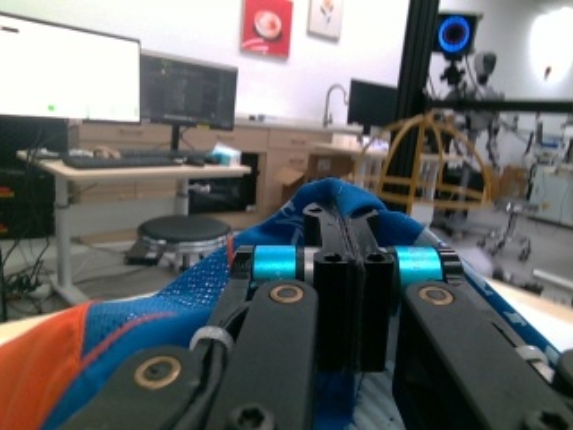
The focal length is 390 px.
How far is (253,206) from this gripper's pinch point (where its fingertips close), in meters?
2.992

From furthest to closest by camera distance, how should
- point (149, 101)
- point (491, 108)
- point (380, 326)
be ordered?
point (149, 101) > point (491, 108) > point (380, 326)

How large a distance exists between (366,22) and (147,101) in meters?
2.923

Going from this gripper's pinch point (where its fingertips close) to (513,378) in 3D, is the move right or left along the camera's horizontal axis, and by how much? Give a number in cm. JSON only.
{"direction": "right", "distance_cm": 1.8}

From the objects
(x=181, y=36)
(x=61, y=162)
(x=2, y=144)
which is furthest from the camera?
(x=181, y=36)

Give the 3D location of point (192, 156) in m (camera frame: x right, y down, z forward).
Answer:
(-0.443, -0.275, 1.854)

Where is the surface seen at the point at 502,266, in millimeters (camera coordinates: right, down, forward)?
(1603, 379, 2823)

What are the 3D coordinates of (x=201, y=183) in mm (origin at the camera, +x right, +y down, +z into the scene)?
(-609, -225, 2820)

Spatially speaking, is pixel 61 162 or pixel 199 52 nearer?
pixel 61 162

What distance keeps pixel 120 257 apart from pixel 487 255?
268.9cm

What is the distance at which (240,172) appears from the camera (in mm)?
1759

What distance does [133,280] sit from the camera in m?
2.058

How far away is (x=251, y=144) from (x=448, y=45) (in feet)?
6.130

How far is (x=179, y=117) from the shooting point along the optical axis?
1910 millimetres

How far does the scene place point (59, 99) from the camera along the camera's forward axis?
60.13 inches

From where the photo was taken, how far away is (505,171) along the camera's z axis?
190.62 inches

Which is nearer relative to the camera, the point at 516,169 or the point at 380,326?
the point at 380,326

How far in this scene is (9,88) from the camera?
141.8cm

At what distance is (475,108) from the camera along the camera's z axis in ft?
4.120

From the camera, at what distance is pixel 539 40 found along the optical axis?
562.7cm

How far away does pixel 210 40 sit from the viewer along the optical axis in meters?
3.136

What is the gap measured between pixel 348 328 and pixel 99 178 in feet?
4.580

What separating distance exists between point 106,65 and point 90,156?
38.7 centimetres

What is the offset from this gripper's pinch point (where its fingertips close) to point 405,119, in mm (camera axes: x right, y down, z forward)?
(439, -371, 1347)

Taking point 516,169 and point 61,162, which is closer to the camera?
point 61,162

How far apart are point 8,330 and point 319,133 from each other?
2970 millimetres

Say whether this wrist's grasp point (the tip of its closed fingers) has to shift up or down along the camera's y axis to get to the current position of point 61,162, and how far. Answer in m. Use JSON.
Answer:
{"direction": "up", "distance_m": 0.204}
